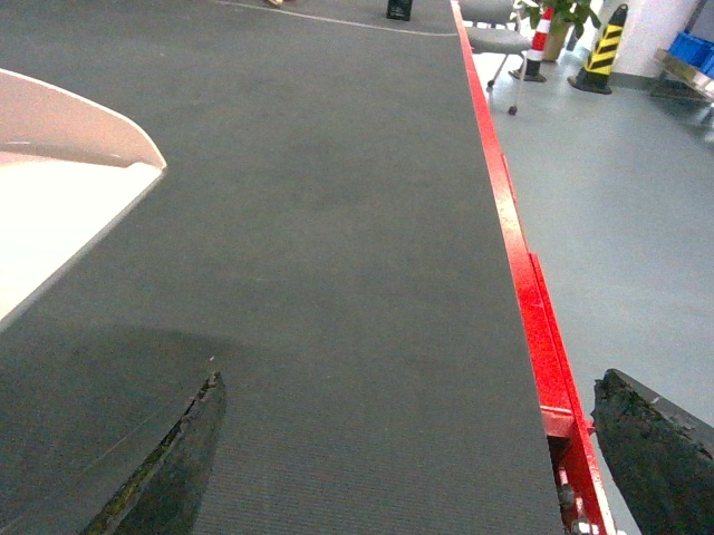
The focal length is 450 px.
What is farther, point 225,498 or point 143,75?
point 143,75

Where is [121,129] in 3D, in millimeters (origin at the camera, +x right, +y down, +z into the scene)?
(-163, -99, 298)

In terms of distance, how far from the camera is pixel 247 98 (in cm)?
79.9

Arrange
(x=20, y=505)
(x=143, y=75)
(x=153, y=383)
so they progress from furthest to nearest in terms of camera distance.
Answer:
(x=143, y=75) → (x=153, y=383) → (x=20, y=505)

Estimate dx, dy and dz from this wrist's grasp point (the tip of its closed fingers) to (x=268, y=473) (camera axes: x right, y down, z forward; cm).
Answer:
(-7.5, 11.3, 20.6)

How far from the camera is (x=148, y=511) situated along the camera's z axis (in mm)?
71

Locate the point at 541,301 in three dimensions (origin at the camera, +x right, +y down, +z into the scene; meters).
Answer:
(0.189, 0.027, 0.476)

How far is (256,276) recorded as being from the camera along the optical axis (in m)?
0.448

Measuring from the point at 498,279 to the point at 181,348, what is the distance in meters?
0.327

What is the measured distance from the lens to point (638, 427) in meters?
0.083

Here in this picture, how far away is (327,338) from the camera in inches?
15.66

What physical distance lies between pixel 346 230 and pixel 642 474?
46.2 cm

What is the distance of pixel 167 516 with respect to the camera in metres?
0.077

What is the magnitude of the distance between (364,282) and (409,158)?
30.8 centimetres

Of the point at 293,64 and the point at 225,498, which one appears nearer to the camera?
the point at 225,498

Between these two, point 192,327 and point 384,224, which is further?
point 384,224

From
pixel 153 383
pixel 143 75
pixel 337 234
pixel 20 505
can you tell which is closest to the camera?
pixel 20 505

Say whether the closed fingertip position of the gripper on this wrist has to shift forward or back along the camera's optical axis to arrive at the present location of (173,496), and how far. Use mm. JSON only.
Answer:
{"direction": "back", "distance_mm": 23}

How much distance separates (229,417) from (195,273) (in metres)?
0.169

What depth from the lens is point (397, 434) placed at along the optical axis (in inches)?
13.34

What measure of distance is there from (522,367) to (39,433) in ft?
1.244

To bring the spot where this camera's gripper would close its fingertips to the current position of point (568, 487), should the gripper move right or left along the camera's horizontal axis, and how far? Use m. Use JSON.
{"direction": "right", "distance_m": 0.147}

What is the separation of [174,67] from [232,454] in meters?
0.819

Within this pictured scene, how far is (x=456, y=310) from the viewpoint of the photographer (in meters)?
0.447

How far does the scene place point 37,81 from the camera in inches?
11.01

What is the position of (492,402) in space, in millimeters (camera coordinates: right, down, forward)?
(106, 105, 369)

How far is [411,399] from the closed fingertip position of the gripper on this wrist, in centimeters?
27.3
